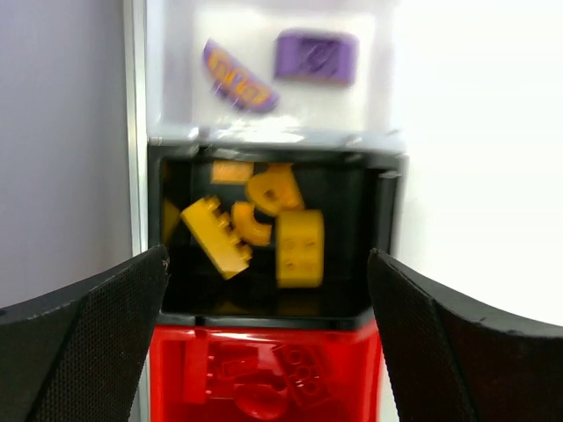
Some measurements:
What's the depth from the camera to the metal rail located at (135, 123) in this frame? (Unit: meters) 0.285 meters
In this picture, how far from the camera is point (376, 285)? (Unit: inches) 5.3 inches
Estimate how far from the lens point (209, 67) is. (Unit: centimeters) 24.8 centimeters
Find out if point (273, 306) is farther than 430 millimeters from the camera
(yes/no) no
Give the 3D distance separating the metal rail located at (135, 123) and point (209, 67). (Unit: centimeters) 8.5 centimeters
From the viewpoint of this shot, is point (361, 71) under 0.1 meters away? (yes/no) no
